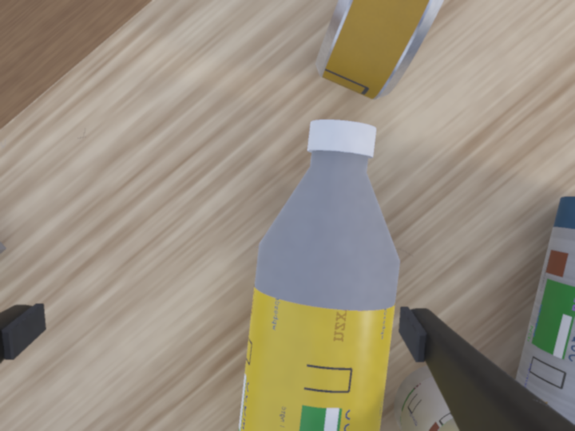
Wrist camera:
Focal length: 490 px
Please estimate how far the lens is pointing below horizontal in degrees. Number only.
87
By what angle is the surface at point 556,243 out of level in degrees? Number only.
82
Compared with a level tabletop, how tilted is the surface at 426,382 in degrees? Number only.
89
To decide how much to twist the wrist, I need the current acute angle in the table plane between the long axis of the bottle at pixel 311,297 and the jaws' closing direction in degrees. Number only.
85
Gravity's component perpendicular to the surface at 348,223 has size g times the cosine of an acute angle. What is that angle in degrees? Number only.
29
